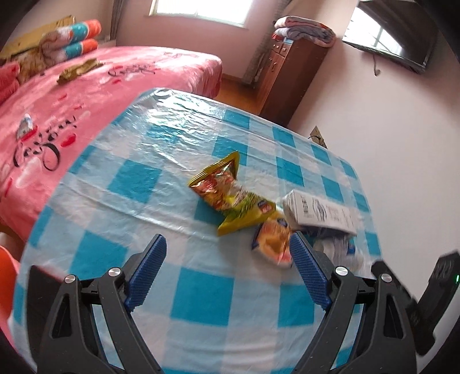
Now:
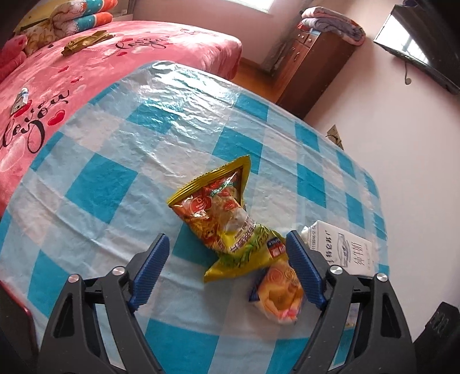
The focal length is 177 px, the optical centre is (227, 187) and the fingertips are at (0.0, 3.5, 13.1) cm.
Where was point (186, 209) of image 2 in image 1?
[201, 187]
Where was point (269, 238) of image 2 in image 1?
[258, 200]
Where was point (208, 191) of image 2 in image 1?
[213, 175]
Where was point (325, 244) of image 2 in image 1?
[302, 205]
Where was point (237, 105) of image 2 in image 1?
[225, 119]
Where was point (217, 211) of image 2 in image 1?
[221, 185]
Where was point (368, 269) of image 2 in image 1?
[347, 227]
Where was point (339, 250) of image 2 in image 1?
[315, 209]
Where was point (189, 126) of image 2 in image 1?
[192, 137]
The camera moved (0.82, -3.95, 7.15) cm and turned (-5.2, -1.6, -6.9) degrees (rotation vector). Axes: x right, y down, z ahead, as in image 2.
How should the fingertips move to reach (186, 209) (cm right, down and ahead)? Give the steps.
Match in image 1: (201, 187)
Lens distortion: small
Corrected for the turn = (201, 187) rotated by (5.2, 1.6, 6.9) degrees = (207, 168)
Disparity in y = 168 - 209 = -41 px
Pixels from centre = 168 - 187 = -19 px
Depth = (focal length × move down - pixels from centre × move ahead) / disparity = (177 × (-3.95) - (-19) × 7.15) / (-41) = (-699.15 - (-135.85)) / (-41) = -563.3 / (-41) = 13.7 cm
Right of the camera = (x - centre x) × depth / focal length = (186 - 227) × 13.7 / 177 = -3.2 cm
Down from the camera = (y - centre y) × depth / focal length = (209 - 187) × 13.7 / 177 = 1.7 cm
Offset = (right, down, depth) - fingertips = (-3.2, 1.7, 13.7) - (0.0, 3.5, 13.1) = (-3.2, -1.8, 0.6) cm
If I closed now, would that point be between the fingertips? maybe
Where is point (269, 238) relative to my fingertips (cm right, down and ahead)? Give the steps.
Match in image 1: (258, 200)
Lens distortion: small
Corrected for the turn = (258, 200) rotated by (5.2, 1.6, 6.9) degrees = (262, 188)
Disparity in y = 188 - 238 = -50 px
Pixels from centre = 188 - 187 = 1 px
Depth = (focal length × move down - pixels from centre × move ahead) / disparity = (177 × (-3.95) - 1 × 7.15) / (-50) = (-699.15 - 7.15) / (-50) = -706.3 / (-50) = 14.1 cm
Right of the camera ≈ 3.6 cm
Down from the camera ≈ 4.2 cm
Offset = (right, down, depth) - fingertips = (3.6, 4.2, 14.1) - (0.0, 3.5, 13.1) = (3.6, 0.7, 1.0) cm
If I closed now, would that point be between the fingertips? maybe
